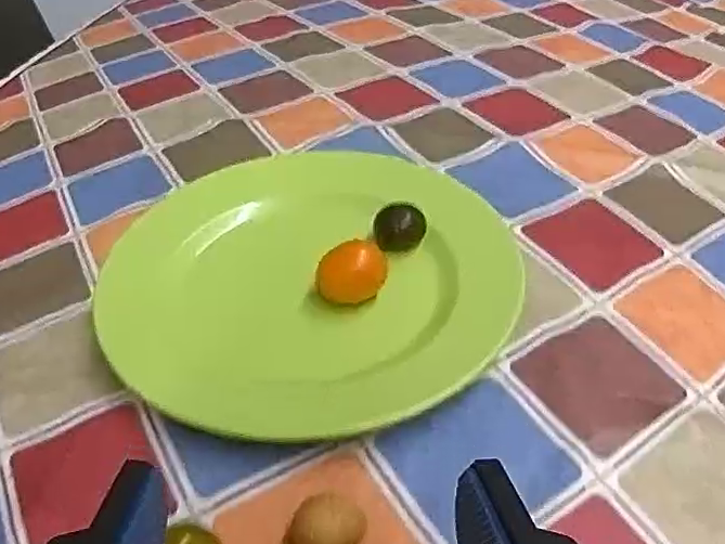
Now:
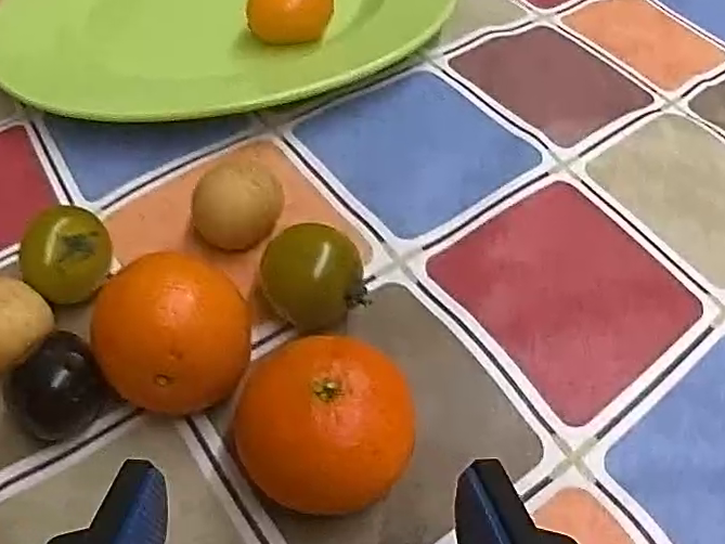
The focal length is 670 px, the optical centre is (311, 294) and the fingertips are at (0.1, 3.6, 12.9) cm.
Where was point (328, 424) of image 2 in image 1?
out of view
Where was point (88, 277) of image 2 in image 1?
out of view
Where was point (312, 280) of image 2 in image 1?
out of view
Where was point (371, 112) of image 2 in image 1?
[439, 424]
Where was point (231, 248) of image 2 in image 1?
out of view
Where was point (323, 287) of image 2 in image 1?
out of view
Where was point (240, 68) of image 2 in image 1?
[327, 373]
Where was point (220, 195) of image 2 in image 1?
[315, 526]
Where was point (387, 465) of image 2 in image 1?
out of view
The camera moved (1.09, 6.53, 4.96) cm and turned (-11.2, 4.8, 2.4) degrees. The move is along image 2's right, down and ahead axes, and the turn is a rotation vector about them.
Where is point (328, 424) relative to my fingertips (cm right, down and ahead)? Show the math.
In image 1: out of view, so can't triangulate
Depth: about 13.5 cm
Right of the camera = (x - centre x) * depth / focal length = (328 - 311) * 13.5 / 670 = 0.3 cm
Down from the camera = (y - centre y) * depth / focal length = (424 - 294) * 13.5 / 670 = 2.6 cm
From the fingertips = (right, down, depth) - fingertips = (0.3, 2.6, 13.5) - (0.1, 3.6, 12.9) = (0.2, -1.0, 0.6) cm
Between the fingers? maybe
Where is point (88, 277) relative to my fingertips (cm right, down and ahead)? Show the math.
In image 1: out of view, so can't triangulate
Depth: about 18.4 cm
Right of the camera: about -6.4 cm
Down from the camera: about -0.5 cm
From the fingertips = (right, down, depth) - fingertips = (-6.4, -0.5, 18.4) - (0.1, 3.6, 12.9) = (-6.5, -4.1, 5.5) cm
Between the fingers? no
